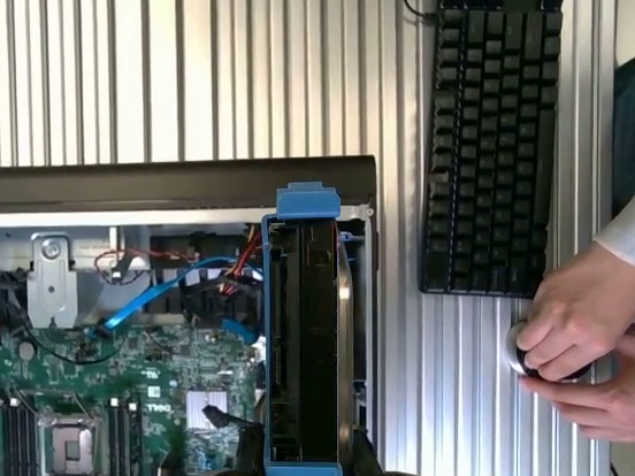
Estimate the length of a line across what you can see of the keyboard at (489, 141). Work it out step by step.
True size ≈ 12.0 cm
Edges: (430, 138), (552, 146)
Apparent size = sqrt((552 - 430)^2 + (146 - 138)^2) = 122 px
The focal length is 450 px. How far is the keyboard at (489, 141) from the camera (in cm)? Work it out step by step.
Depth = focal length * true size / apparent size = 450 * 12.0 / 122 = 44.3 cm
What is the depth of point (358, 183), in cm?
32.8
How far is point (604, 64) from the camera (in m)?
0.473
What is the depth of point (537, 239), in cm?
45.3
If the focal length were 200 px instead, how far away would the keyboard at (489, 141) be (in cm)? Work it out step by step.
Depth = focal length * true size / apparent size = 200 * 12.0 / 122 = 19.7 cm
